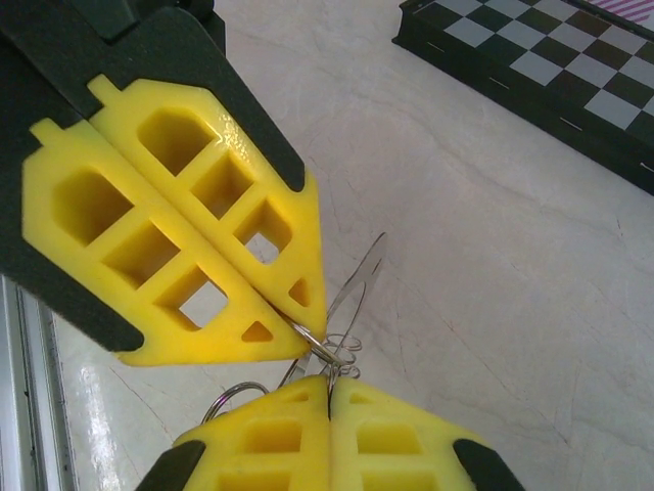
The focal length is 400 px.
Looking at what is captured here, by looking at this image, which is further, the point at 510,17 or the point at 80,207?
the point at 510,17

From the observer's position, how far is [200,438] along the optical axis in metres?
0.065

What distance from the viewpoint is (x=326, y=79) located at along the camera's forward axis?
0.427 m

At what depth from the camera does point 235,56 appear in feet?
1.435

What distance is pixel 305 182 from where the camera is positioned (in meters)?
0.082

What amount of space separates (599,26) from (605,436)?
0.426 m

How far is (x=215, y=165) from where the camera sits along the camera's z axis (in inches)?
2.93

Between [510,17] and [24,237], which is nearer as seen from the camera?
[24,237]

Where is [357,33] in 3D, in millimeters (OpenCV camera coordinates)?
(41, -254, 475)

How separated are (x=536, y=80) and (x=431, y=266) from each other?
223mm

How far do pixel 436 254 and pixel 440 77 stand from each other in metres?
0.230

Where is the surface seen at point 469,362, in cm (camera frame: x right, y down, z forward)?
(10.2, 8.0, 27.8)

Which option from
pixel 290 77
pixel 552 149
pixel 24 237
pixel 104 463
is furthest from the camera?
pixel 290 77

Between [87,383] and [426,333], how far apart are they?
22.9cm

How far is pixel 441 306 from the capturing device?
11.76 inches

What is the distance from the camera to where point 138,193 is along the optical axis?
68mm

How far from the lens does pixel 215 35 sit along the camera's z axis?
11.8cm
